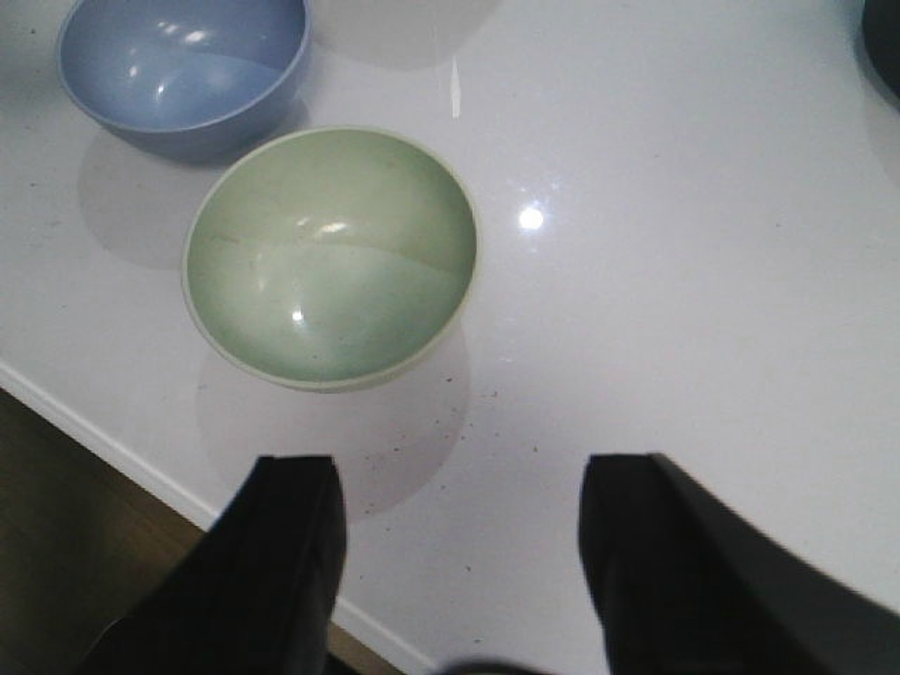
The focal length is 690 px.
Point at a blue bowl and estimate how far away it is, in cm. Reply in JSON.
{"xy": [183, 69], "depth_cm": 43.3}
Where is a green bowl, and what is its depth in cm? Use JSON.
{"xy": [331, 256], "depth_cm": 35.7}
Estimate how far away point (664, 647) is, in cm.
7.7
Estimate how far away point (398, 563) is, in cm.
30.9
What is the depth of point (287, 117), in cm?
41.6
